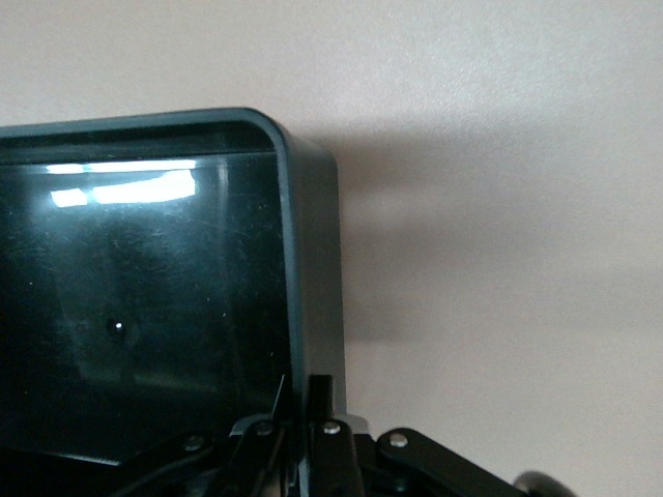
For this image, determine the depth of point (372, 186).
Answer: 228 mm.
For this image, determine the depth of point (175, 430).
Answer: 281 mm.
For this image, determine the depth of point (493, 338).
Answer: 242 mm.
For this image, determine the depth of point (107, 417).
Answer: 294 mm.
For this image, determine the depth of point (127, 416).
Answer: 290 mm.
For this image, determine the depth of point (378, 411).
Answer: 271 mm.
